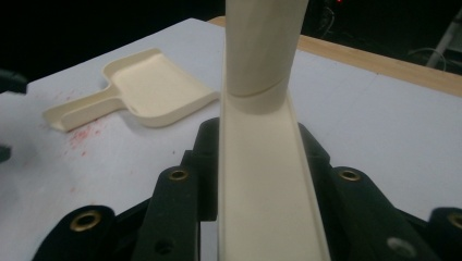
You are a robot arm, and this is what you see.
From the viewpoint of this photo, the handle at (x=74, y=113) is 27.0 centimeters away.
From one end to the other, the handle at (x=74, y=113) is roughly 9.0 centimeters.
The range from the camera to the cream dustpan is 32.7 centimeters.
